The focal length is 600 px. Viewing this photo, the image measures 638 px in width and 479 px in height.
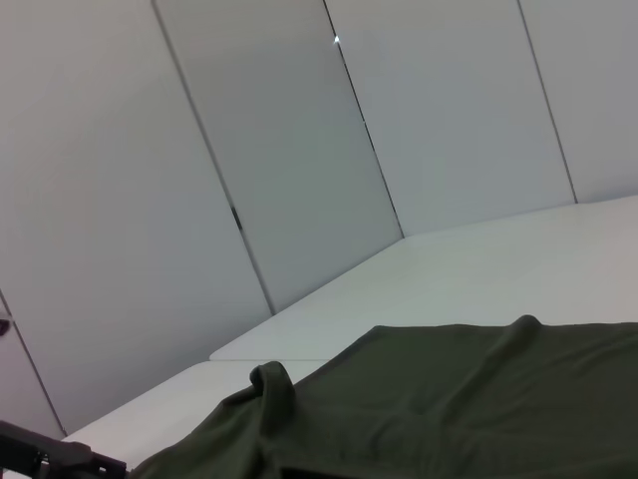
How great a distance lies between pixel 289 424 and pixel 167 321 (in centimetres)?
55.3

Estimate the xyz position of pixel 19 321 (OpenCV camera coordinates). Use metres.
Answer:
(-0.501, 0.130, 1.001)

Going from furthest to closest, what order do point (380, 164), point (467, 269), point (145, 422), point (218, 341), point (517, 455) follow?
point (380, 164) → point (218, 341) → point (467, 269) → point (145, 422) → point (517, 455)

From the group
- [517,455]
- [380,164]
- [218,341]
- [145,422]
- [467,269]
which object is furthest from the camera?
[380,164]

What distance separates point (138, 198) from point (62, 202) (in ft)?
0.392

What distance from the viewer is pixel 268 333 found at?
1.018 meters

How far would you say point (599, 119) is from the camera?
1022mm

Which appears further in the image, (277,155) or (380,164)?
(380,164)

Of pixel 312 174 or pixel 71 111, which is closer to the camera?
pixel 71 111

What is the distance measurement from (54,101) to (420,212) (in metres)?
0.759

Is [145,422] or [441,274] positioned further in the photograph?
[441,274]

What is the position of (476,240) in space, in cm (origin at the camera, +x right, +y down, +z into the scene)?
(28.1, -0.3, 112.5)

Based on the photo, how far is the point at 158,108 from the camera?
1.059m

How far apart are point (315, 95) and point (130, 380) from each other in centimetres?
65.9

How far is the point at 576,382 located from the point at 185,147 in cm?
80.0

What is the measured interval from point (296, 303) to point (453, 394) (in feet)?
2.163

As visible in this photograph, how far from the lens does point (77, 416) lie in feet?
3.379

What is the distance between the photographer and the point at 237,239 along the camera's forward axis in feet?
3.689

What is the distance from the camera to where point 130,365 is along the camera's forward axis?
105.5 cm

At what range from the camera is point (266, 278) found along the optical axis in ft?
3.785

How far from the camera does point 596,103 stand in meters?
1.016

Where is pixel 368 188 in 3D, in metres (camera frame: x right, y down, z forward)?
(0.097, -0.121, 1.338)

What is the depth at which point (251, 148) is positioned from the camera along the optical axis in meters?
1.145
